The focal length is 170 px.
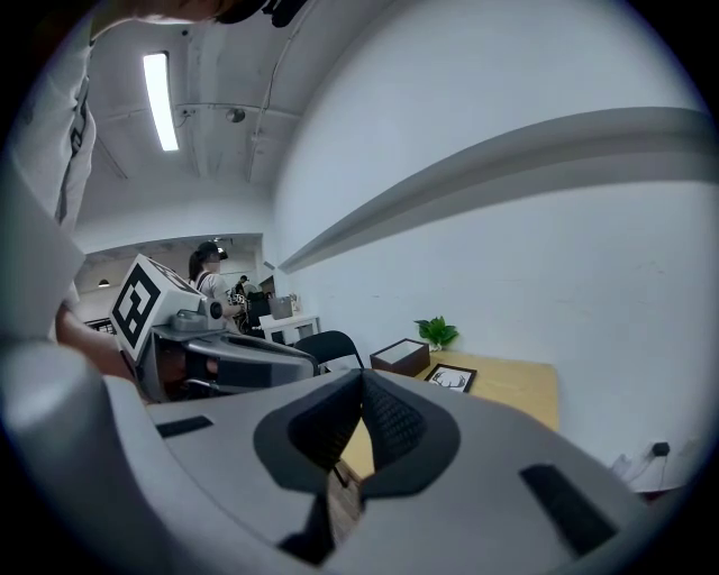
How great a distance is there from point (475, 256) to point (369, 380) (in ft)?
2.292

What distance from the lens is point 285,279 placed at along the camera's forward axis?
3.122m

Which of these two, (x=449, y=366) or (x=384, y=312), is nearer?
(x=449, y=366)

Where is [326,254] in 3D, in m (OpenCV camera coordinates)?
(-0.343, -0.318, 1.614)

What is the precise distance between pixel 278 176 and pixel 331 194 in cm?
224.6

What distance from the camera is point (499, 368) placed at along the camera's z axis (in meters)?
0.486

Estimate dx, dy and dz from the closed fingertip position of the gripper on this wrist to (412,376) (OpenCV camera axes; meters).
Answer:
(0.200, 0.287, 0.475)

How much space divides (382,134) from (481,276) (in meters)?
0.805

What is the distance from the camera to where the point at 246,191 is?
2.625 metres

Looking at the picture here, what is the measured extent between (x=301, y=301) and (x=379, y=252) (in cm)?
177.7

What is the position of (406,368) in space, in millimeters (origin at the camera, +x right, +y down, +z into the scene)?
(160, 295, 564)

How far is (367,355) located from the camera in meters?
1.257

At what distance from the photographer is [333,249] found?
1505 mm

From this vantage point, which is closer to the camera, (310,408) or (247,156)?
(310,408)

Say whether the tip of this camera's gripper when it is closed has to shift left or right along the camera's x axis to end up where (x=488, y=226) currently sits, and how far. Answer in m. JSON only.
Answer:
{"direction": "right", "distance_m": 0.490}

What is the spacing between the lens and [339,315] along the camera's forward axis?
1538mm

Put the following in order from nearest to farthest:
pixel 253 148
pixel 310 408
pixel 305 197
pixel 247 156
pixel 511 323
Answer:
pixel 310 408
pixel 511 323
pixel 305 197
pixel 253 148
pixel 247 156

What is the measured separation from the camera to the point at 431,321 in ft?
2.432

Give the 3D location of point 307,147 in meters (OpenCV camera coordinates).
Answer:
(-0.548, -1.409, 1.386)

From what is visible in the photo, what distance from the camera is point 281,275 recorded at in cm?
315.6

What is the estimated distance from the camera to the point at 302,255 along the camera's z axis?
2.063m

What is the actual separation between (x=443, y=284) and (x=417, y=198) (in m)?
0.446

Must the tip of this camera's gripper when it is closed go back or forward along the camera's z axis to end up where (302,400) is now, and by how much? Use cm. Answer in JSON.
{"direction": "back", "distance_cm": 4.2}

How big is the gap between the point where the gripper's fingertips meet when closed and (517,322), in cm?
70.0

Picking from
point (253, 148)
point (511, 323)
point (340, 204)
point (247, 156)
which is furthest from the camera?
point (247, 156)

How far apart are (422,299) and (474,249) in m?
0.341

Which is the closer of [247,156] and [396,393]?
[396,393]
